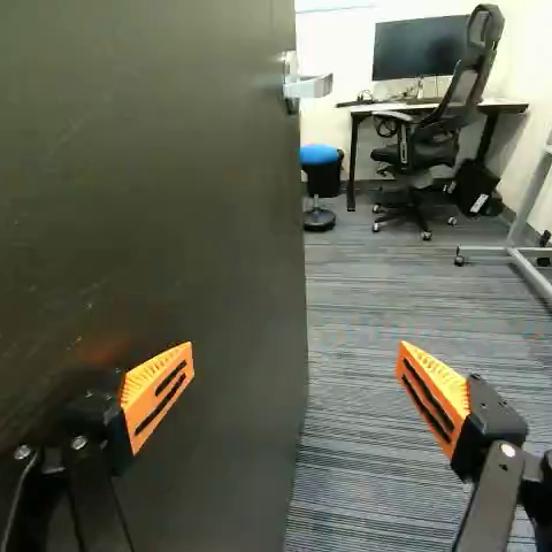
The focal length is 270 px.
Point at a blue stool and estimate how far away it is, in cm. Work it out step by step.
Position in the image: (319, 158)
Opposite edges: (322, 145), (322, 230)
Size in the image = 230 - 145 = 85 px
True size ≈ 60.5 cm
Depth = focal length * true size / size in the image = 270 * 60.5 / 85 = 192.2 cm
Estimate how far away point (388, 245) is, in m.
1.950
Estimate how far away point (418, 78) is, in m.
2.153
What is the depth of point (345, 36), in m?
2.155
